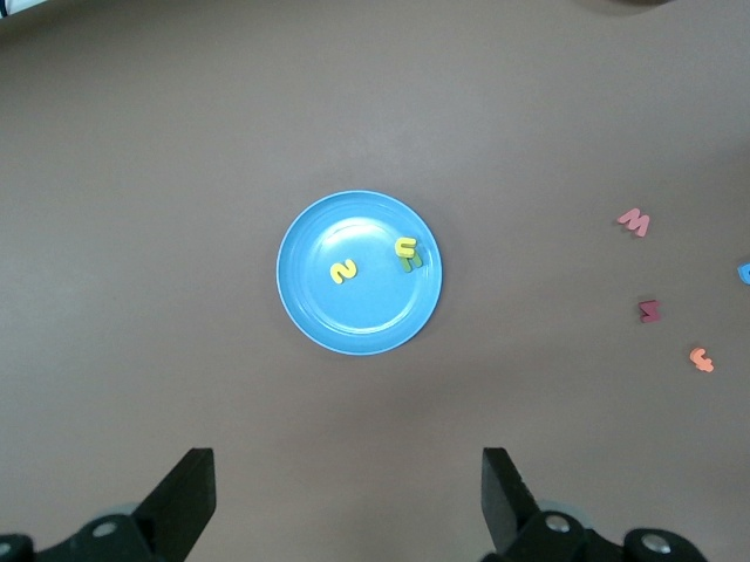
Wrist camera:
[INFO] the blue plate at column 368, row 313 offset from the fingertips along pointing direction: 400 mm
